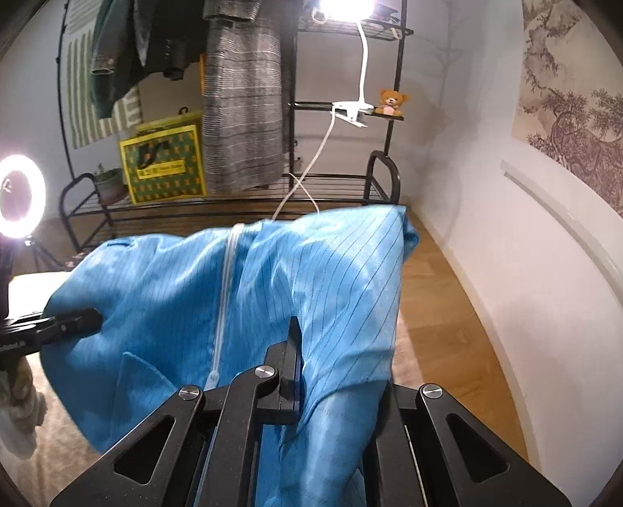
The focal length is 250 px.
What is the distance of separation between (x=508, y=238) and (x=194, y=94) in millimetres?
1331

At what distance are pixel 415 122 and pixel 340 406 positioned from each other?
137.3 centimetres

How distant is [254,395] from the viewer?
0.065 metres

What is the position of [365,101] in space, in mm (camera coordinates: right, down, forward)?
(266, -746, 1013)

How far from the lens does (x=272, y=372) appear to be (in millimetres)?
77

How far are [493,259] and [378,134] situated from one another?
83.3cm

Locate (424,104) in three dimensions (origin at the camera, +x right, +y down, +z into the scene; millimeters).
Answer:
(588, -783, 1008)

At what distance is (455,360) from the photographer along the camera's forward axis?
62.0cm

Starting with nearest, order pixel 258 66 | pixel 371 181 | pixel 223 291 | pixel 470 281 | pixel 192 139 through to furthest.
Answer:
1. pixel 223 291
2. pixel 258 66
3. pixel 192 139
4. pixel 470 281
5. pixel 371 181

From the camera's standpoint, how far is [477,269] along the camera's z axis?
0.792m

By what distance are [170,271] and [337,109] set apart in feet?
2.220

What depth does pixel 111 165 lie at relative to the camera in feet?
2.647

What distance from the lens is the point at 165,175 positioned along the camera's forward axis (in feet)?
2.388

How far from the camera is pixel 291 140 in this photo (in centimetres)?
79.2

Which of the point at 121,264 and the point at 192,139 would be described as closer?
the point at 121,264

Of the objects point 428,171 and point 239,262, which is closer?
point 239,262

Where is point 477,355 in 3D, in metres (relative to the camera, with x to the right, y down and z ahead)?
(0.550, 0.333, 0.623)

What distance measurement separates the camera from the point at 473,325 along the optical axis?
72.2 centimetres

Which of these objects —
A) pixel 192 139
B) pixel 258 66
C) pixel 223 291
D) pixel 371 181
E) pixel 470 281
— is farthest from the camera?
pixel 371 181

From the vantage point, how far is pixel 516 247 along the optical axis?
1.898 feet

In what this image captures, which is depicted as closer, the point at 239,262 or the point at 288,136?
the point at 239,262

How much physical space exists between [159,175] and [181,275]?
809 millimetres

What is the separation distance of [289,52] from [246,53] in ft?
0.720
